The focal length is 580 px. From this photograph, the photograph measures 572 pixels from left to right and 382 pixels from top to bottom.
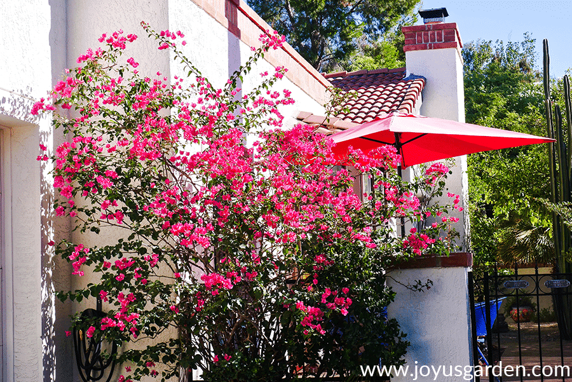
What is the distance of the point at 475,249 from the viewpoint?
12.3 m

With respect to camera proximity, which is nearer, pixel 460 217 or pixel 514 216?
pixel 460 217

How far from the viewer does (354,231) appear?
407 cm

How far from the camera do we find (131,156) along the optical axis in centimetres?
378

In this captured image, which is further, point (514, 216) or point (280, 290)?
point (514, 216)

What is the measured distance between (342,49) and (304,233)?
21292mm

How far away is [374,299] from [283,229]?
77cm

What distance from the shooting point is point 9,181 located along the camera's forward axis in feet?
13.5

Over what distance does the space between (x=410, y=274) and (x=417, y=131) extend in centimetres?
193

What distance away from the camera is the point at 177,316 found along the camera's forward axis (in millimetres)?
3711

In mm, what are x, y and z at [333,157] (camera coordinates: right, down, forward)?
(369, -262, 4555)

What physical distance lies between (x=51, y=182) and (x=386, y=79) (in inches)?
362

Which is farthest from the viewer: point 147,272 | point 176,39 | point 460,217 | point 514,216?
point 514,216

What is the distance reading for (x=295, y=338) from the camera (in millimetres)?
4086

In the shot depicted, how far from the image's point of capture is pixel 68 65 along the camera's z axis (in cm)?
459

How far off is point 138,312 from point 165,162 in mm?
1014

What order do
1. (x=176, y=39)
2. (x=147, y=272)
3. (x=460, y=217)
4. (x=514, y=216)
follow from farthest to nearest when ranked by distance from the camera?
1. (x=514, y=216)
2. (x=460, y=217)
3. (x=176, y=39)
4. (x=147, y=272)

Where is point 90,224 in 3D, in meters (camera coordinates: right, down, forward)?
(-1.36, 0.23, 4.07)

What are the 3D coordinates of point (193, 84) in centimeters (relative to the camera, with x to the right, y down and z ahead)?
(-68, -78, 430)

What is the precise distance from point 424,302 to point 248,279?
4.34ft

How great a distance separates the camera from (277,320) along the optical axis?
4.15m

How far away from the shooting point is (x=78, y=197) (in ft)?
14.7

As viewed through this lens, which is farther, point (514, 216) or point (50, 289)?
point (514, 216)
